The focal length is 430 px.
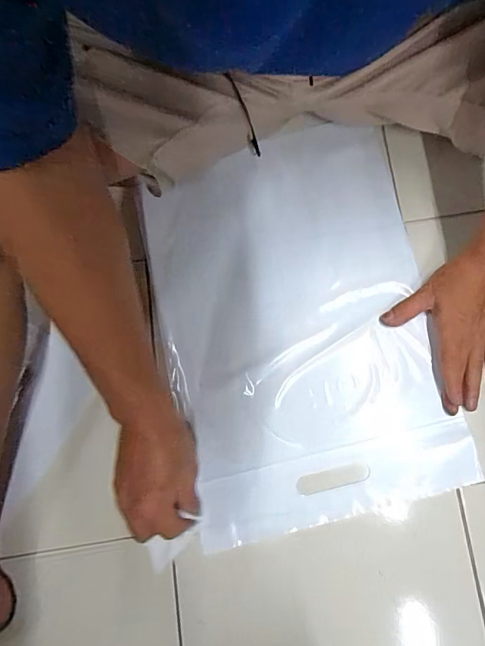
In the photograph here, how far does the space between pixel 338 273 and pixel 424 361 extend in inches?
5.50

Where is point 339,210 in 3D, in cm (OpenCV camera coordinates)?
(11.9, -13.2, 50.9)

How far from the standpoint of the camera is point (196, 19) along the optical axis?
1.114ft

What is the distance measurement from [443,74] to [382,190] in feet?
0.437

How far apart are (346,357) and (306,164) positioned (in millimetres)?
238

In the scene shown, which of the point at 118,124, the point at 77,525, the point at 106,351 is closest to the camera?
the point at 106,351

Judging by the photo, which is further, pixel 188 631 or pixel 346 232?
pixel 346 232

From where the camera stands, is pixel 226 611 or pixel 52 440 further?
pixel 52 440

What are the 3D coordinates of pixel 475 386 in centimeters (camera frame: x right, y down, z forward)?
(24.6, 6.7, 41.5)

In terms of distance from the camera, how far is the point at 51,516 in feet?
1.541

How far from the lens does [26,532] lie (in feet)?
1.549

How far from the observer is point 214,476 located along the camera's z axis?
0.450 m

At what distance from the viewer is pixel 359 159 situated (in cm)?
51.5

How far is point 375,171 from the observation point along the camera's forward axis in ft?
1.669

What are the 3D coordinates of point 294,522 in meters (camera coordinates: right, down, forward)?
(0.057, 0.208, 0.432)

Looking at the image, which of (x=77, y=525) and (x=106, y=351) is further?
(x=77, y=525)

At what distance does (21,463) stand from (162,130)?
37.1 cm

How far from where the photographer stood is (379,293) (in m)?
0.469

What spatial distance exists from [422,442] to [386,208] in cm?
27.1

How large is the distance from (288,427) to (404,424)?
125 mm

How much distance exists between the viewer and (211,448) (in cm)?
46.0

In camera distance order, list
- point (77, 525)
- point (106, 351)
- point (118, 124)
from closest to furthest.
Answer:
point (106, 351) → point (118, 124) → point (77, 525)

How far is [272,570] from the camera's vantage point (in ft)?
1.403
